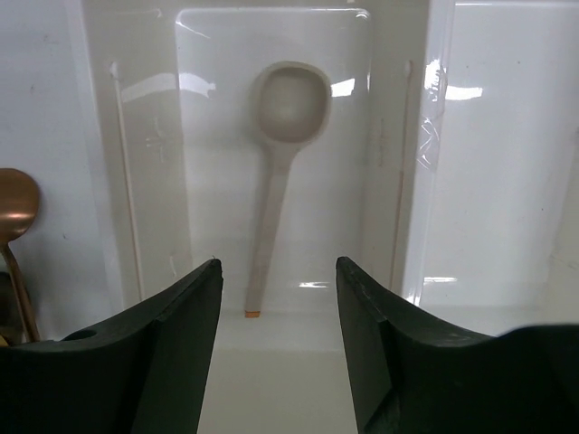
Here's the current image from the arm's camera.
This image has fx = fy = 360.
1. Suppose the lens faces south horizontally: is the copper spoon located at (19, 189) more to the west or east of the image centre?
east
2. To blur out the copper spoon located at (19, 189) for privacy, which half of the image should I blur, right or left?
left
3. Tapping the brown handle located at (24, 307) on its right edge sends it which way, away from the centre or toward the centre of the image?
away from the centre
